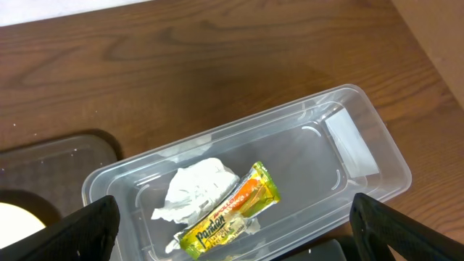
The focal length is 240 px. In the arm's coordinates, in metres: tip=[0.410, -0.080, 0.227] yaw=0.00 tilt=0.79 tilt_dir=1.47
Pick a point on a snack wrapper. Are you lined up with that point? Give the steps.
Snack wrapper: pixel (255, 195)
Going straight down, the gripper lands at: (213, 216)
Error right in the image ≈ 0.048 m
Error up in the image ≈ 0.024 m
Image right, in the arm's axes = (cos(yaw), sin(yaw)) = (cos(0.00), sin(0.00)) = (1.000, 0.000)
Image up, in the arm's axes = (-sin(yaw), cos(yaw)) = (0.000, 1.000)
Move = error right × image right + error up × image up = 0.048 × (1.000, 0.000) + 0.024 × (0.000, 1.000) = (0.048, 0.024) m
Target = tip + move = (0.410, -0.080) + (0.048, 0.024) = (0.458, -0.056) m
Length of the move = √(0.048² + 0.024²) = 0.054 m
Lined up (within 0.02 m)? 0.054 ≥ 0.02, so no
